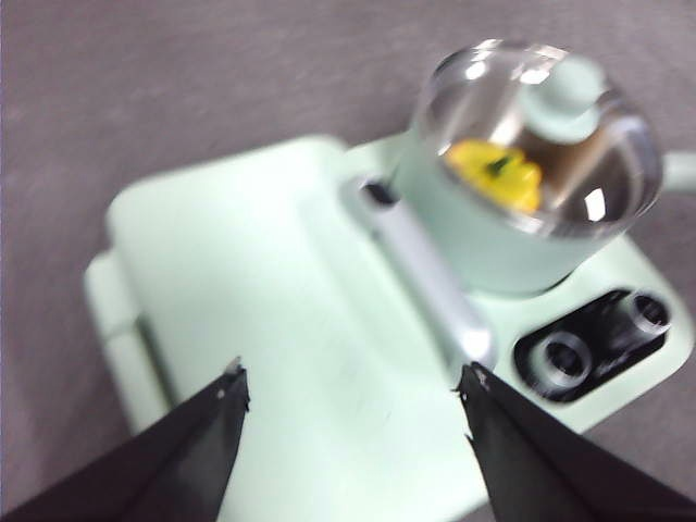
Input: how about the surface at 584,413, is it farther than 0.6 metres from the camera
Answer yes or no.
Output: No
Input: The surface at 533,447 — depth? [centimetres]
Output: 8.1 centimetres
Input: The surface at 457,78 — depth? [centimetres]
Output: 32.6 centimetres
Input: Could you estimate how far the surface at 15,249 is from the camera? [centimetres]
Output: 36.3 centimetres
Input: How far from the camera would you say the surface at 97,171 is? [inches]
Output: 16.0 inches
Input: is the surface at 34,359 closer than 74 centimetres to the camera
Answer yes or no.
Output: Yes
